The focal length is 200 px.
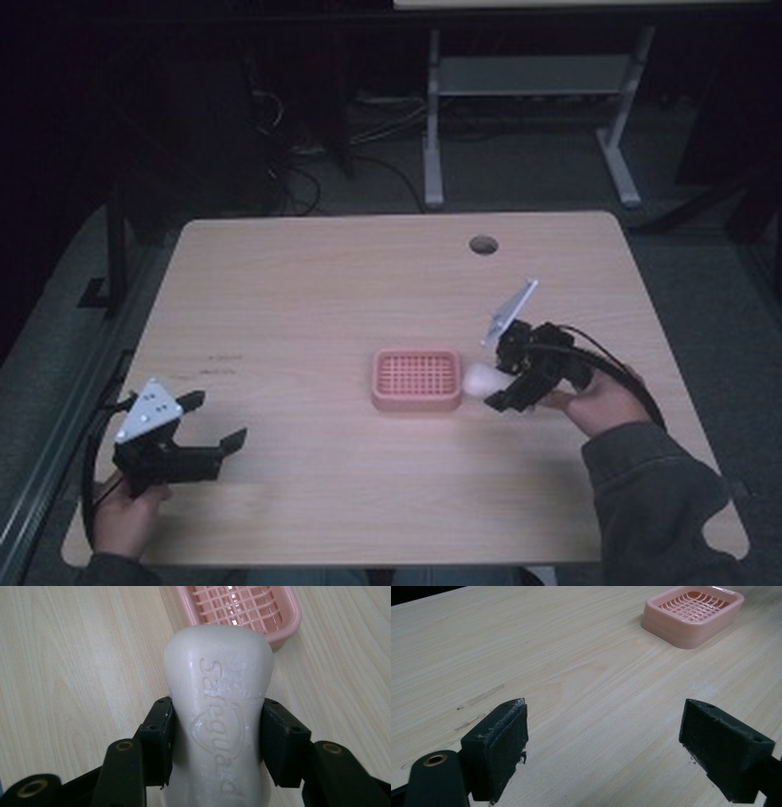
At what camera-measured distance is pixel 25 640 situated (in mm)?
185

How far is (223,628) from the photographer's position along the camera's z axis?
75 millimetres

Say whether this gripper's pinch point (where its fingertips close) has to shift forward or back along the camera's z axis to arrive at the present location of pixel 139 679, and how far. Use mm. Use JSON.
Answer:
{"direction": "forward", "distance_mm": 68}

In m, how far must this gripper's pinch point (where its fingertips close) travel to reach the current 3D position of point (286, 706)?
0.097

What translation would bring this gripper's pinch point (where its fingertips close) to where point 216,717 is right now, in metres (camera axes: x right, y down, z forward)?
(-0.002, 0.001, -0.044)

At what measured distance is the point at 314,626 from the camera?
0.608 ft

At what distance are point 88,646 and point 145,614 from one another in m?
0.060

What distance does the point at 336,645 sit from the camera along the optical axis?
0.183 m

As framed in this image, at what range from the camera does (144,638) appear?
18.4 centimetres

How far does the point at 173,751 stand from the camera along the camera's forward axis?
0.078 metres

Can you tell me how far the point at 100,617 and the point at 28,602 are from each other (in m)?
0.072

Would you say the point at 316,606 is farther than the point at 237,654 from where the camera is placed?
Yes

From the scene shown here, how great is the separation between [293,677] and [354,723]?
66 mm

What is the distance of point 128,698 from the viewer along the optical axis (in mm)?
179

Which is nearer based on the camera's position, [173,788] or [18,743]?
[173,788]

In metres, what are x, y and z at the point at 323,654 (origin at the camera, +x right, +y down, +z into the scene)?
(0.117, -0.038, 0.182)

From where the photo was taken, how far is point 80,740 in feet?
0.575

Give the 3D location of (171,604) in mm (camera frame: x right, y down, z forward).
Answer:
(-23, -86, 187)

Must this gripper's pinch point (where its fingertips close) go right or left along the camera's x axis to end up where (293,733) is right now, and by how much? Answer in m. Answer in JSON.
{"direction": "right", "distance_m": 0.022}

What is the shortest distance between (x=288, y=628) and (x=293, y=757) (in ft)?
0.388

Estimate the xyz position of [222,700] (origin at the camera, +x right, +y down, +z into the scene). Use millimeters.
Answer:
(9, 1, 69)

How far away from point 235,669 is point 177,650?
0.022m

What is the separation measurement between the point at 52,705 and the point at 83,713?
0.029m

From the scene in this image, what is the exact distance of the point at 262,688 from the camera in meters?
0.074

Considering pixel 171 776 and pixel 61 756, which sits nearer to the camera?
pixel 171 776
